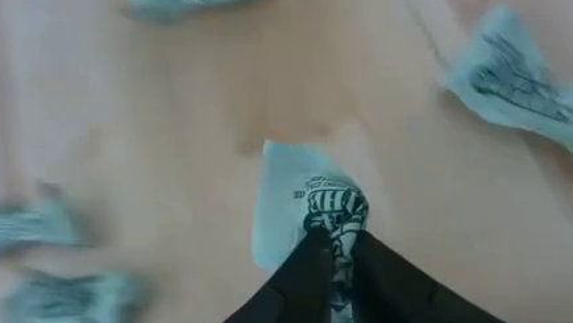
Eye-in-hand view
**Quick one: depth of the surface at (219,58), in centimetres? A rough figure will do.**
17 centimetres.

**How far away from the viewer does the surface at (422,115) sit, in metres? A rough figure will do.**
0.14 metres.

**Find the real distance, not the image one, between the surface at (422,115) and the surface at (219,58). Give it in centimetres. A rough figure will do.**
8 centimetres.

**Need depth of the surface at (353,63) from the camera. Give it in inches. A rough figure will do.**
6 inches.

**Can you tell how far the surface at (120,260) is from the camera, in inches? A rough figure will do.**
6 inches.

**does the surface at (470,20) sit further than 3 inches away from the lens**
Yes.

